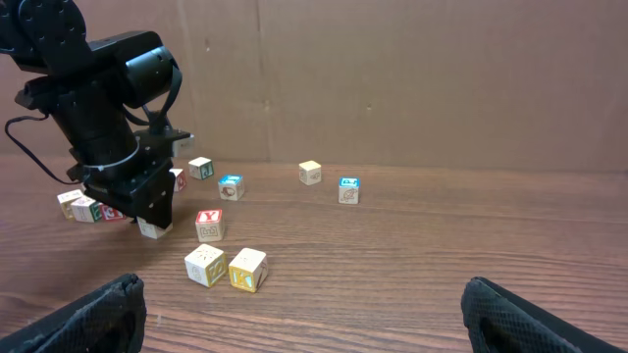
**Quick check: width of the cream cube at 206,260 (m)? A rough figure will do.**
0.04 m.

